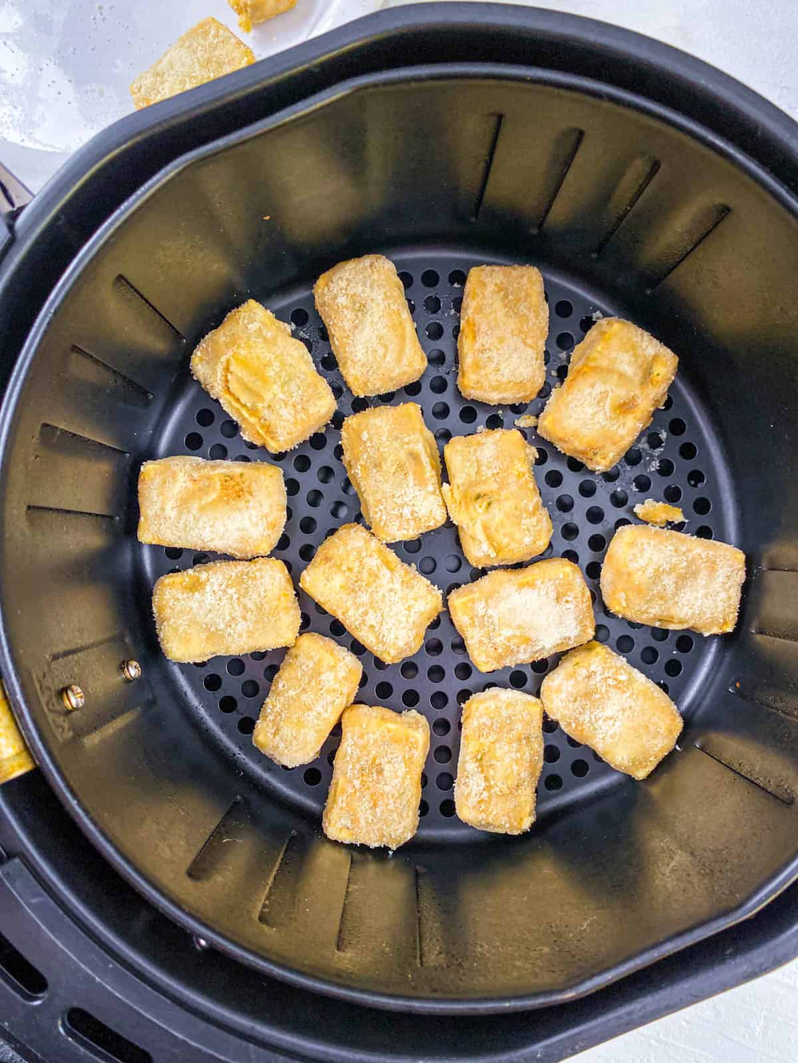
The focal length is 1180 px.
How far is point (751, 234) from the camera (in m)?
0.321
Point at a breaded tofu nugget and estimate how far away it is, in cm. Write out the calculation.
Position in the image: (608, 393)
Edges: (569, 454), (646, 332)
Span in pixels = √((646 − 569)² + (454 − 332)²) = 144 px
Physical span ≈ 4.4 cm
Depth = focal length × physical span / span in pixels = 1180 × 4.4 / 144 = 36.1 cm
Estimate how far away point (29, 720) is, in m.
0.295
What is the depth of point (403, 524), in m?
0.356
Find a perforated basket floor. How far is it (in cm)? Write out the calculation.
Position in the image: (439, 551)
Edges: (200, 721), (685, 377)
Span in pixels = √((685 − 200)² + (721 − 377)²) = 595 px
Physical span ≈ 18.8 cm
Depth = focal length × physical span / span in pixels = 1180 × 18.8 / 595 = 37.3 cm
